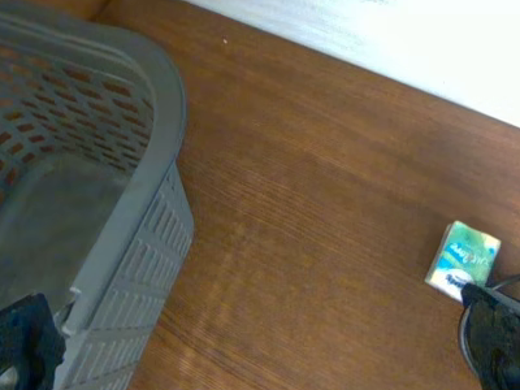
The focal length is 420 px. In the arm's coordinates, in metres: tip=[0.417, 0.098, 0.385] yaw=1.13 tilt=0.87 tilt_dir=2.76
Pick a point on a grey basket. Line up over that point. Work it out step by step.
Grey basket: at (16, 100)
Where the gripper would land: (284, 341)
Offset right in the picture ≈ -0.272 m
Offset up in the picture ≈ 0.222 m
Picture right, in the arm's axes = (cos(yaw), sin(yaw)) = (cos(1.13), sin(1.13)) = (0.427, 0.904)
Picture up, in the arm's axes = (-sin(yaw), cos(yaw)) = (-0.904, 0.427)
Move = offset right × picture right + offset up × picture up = -0.272 × (0.427, 0.904) + 0.222 × (-0.904, 0.427) = (-0.317, -0.151) m
Target = tip + move = (0.417, 0.098) + (-0.317, -0.151) = (0.100, -0.053) m
Distance to move = √((-0.317)² + (-0.151)²) = 0.351 m
Lined up already (within 0.02 m)? 0.351 ≥ 0.02, so no
